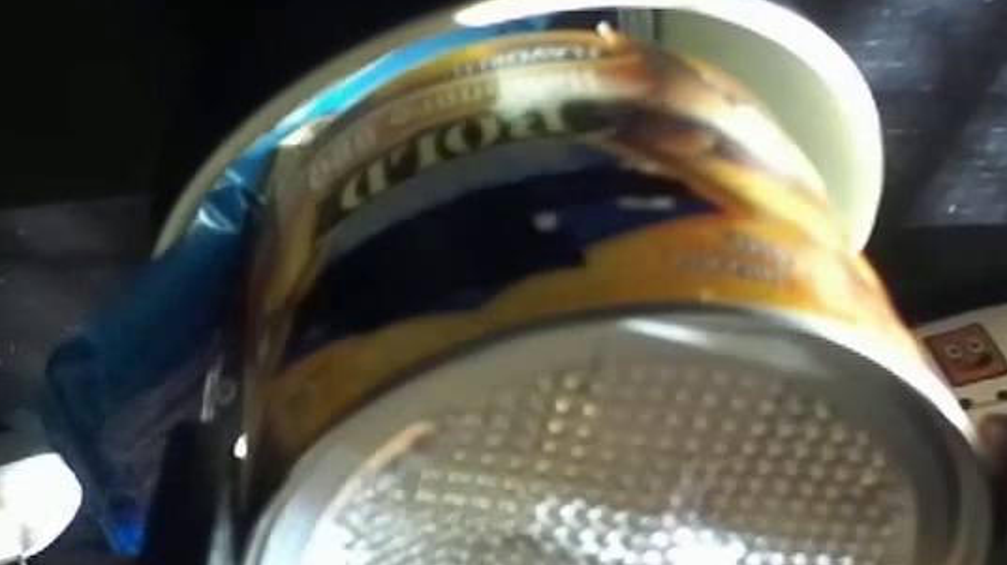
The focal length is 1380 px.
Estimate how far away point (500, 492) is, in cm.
14.8
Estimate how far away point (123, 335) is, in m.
0.18
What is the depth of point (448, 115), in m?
0.17
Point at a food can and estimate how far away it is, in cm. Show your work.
Position in the image: (609, 442)
Endpoints: (243, 390), (944, 390)
Span in pixels = 944 - 243 = 701 px
Physical span ≈ 7.4 cm
Distance from the camera = focal length · physical span / span in pixels = 1380 · 7.4 / 701 = 14.6 cm
